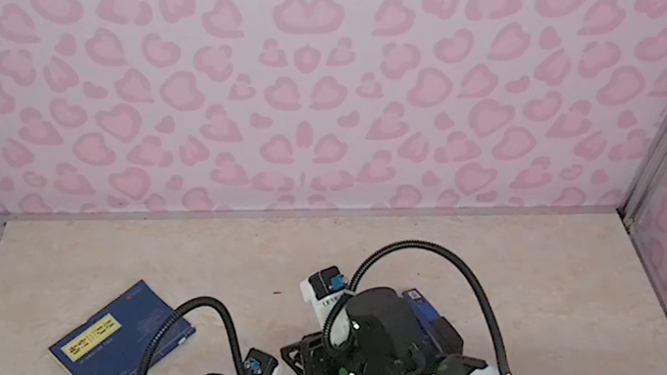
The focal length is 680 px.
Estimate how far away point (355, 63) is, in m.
1.04
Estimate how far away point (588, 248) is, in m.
1.20
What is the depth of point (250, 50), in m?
1.02
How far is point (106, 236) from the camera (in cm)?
121.1
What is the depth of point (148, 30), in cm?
99.3
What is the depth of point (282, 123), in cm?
111.5
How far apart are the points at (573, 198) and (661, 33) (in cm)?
32.7
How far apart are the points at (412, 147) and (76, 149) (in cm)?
56.7
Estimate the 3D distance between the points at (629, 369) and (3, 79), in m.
1.05
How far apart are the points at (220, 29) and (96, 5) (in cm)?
17.7
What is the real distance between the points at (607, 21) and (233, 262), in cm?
67.2
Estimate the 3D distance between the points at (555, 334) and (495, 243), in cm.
20.7
